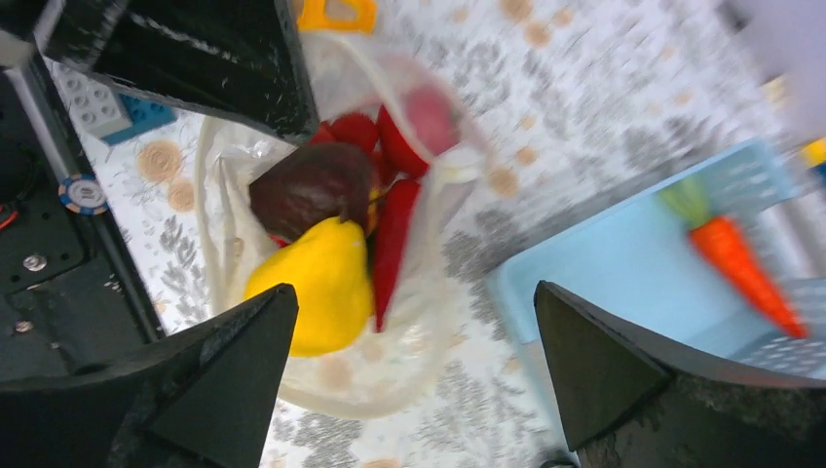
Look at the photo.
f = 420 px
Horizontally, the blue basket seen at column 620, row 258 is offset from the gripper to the right.
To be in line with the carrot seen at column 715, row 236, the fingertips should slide 30.1 cm right.
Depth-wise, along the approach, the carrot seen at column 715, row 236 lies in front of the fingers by 19.0 cm.
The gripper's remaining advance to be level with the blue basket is 18.6 cm.
